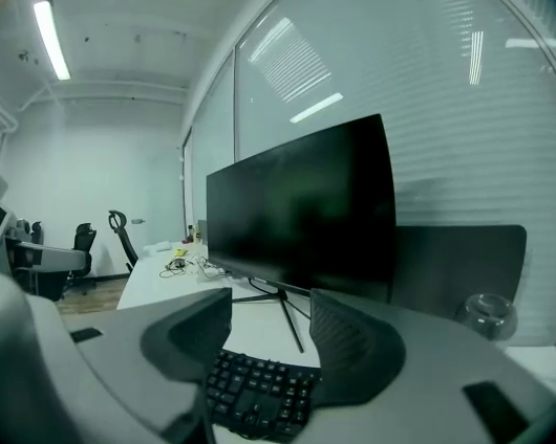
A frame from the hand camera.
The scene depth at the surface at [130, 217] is 6.5 ft.
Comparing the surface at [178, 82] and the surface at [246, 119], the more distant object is the surface at [178, 82].
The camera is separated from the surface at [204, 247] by 4.3 ft.
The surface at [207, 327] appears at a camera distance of 0.2 ft.
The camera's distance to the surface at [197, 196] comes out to 5.3 ft.
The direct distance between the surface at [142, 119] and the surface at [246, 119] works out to 9.2 ft.
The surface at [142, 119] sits 6.2 ft from the camera.
